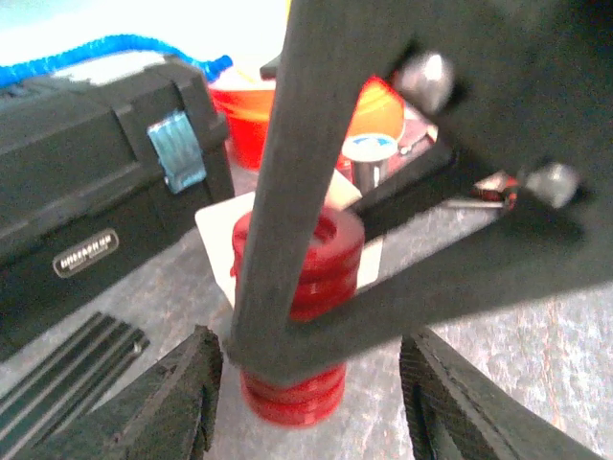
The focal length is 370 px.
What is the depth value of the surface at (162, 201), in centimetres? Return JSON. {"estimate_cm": 39.6}
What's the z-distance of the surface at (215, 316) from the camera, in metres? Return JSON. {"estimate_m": 0.344}
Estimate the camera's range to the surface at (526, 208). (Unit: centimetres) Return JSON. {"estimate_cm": 5.7}
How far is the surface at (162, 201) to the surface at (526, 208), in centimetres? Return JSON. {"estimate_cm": 39.6}
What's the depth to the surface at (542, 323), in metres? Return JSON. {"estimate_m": 0.299}
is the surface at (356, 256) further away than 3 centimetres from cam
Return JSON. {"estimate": true}
